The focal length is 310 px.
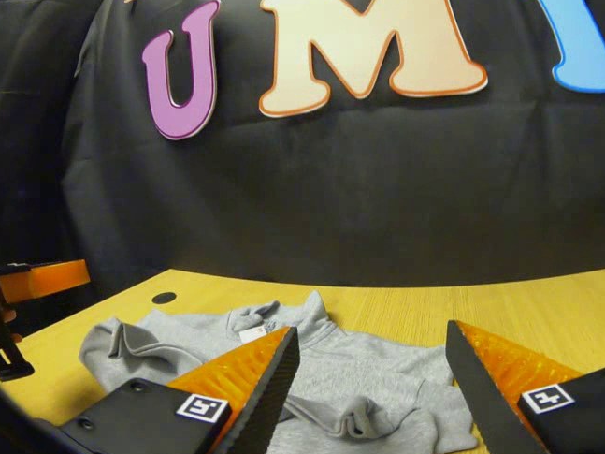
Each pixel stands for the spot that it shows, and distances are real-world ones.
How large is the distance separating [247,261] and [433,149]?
1.408 feet

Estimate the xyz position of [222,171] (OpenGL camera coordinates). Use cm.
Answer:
(-16.0, 11.6, -56.0)

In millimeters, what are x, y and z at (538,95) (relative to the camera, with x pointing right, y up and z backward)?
(341, 219, -300)

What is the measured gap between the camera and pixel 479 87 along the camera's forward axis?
0.338 m

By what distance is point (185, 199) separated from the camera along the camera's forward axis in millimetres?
625

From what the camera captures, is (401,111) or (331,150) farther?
(331,150)

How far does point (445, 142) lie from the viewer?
387 mm

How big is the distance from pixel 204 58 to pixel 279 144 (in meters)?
0.265

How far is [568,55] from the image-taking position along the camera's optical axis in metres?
0.247

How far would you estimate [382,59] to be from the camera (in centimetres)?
38.3

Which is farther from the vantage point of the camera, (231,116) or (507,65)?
(231,116)

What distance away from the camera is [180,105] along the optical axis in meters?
0.546

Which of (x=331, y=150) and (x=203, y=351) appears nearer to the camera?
(x=203, y=351)

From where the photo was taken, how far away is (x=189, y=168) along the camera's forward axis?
59.1 cm

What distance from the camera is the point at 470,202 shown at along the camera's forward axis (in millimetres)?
399

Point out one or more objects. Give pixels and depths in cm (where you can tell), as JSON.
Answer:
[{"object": "small white tag", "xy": [252, 333]}, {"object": "yellow wood-grain table", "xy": [594, 322], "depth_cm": 22.6}, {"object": "square black-and-white coded marker", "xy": [201, 407]}]

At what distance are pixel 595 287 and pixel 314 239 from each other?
0.494 m

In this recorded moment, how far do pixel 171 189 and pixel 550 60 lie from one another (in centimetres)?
78.8
